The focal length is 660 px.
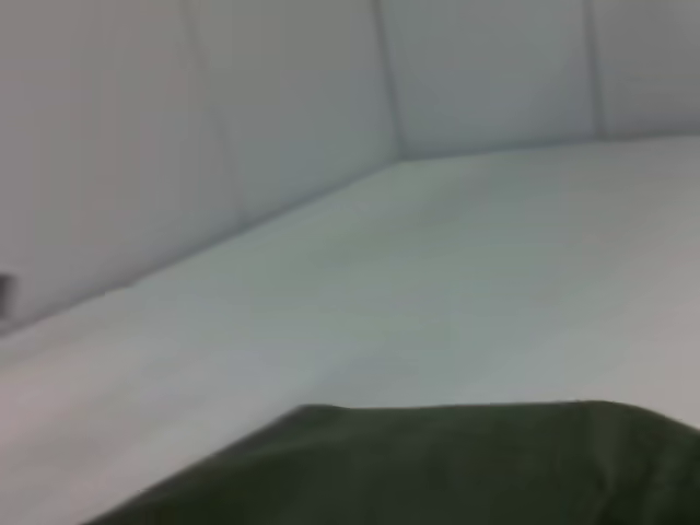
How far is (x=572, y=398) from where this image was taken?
372 mm

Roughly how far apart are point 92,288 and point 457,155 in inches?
26.38

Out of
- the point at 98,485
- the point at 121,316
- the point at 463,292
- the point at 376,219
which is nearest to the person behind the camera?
the point at 98,485

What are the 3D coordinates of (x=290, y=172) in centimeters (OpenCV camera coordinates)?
(-10.7, -15.1, 107.2)

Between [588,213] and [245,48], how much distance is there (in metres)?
0.56

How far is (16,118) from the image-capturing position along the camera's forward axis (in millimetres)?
768

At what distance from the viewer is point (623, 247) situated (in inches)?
23.13

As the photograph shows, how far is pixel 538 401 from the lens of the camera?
376 mm

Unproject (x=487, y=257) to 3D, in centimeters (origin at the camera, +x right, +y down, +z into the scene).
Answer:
(12.8, -0.8, 64.8)

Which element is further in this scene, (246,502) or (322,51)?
(322,51)

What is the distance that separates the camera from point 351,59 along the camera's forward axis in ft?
3.75

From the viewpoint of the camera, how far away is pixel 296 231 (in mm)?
971

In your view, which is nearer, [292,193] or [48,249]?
[48,249]

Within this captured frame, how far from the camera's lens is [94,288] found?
2.794 feet

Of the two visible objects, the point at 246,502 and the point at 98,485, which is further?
the point at 98,485

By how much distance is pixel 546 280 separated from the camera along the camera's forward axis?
0.55 metres

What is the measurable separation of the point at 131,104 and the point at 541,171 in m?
0.57

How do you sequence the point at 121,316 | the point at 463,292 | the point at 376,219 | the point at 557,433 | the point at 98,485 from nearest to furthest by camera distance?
the point at 557,433 → the point at 98,485 → the point at 463,292 → the point at 121,316 → the point at 376,219

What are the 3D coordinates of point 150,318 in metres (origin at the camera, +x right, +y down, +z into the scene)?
(-0.220, 0.057, 0.712)

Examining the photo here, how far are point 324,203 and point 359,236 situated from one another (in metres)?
0.27

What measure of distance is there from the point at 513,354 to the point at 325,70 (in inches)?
30.88

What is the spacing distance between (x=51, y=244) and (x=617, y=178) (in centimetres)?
69.5

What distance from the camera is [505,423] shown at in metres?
0.36
